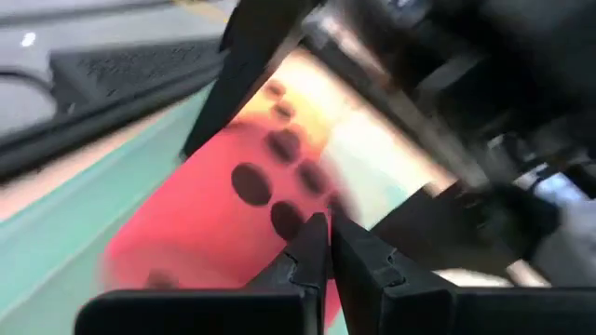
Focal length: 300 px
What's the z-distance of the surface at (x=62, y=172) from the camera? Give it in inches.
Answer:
7.4 in.
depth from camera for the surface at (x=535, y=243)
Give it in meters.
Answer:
0.108 m.
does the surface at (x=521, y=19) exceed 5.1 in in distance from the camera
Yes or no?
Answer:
No.
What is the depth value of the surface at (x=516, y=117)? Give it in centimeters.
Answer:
9.3 cm.
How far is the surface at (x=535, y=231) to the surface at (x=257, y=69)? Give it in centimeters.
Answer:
11.4 cm.
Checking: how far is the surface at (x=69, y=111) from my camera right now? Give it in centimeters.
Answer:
19.8 cm.
